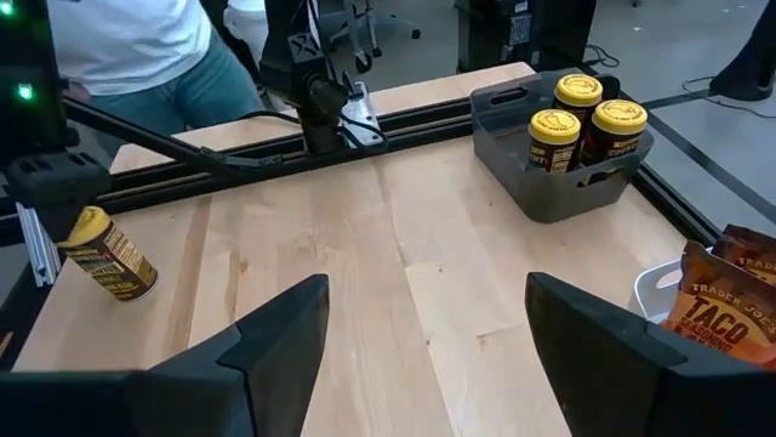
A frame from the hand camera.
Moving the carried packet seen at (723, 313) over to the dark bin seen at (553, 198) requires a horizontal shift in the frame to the left.
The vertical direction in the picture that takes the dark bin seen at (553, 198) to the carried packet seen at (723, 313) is down.
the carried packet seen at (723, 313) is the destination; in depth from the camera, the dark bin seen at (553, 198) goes closer
